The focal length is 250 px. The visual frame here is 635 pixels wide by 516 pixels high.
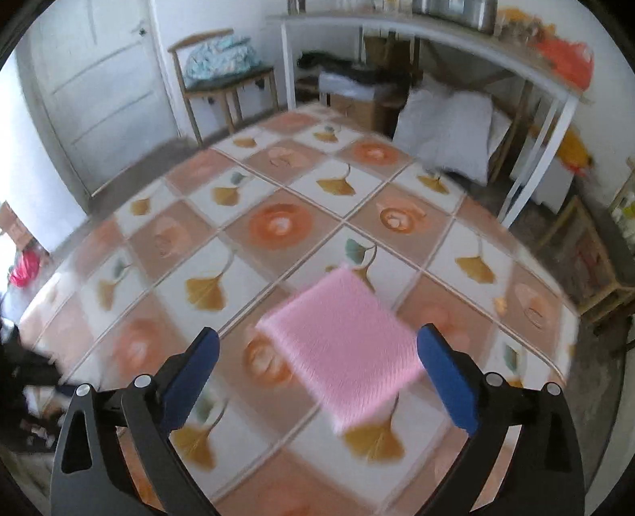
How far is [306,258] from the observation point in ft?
0.789

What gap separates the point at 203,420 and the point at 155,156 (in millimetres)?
1740

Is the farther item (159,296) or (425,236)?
(425,236)

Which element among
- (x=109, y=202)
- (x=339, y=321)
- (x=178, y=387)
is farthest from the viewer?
(x=109, y=202)

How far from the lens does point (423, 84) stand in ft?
3.081

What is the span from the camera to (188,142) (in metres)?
1.370

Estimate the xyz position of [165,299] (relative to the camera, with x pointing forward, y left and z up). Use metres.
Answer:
(0.212, 0.152, -0.041)

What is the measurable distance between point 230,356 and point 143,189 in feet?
1.006

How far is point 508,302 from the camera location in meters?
0.205

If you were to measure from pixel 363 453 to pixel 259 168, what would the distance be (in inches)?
13.98

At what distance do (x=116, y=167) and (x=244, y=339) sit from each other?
1.799 m

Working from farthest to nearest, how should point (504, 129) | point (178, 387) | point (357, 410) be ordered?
point (504, 129) → point (357, 410) → point (178, 387)

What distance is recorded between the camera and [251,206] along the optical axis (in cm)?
28.6

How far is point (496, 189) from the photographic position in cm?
106.9

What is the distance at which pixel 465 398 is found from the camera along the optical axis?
61 millimetres

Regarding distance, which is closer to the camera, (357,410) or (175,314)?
(357,410)

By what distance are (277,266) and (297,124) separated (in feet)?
1.054

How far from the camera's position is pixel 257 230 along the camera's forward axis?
26.2cm

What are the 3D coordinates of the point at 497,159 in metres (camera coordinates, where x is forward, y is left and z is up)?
(0.996, -0.967, 0.536)

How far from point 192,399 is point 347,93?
1200 mm

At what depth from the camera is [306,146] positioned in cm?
36.8

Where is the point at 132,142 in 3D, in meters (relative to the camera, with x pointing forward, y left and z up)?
(1.193, 1.247, 0.789)
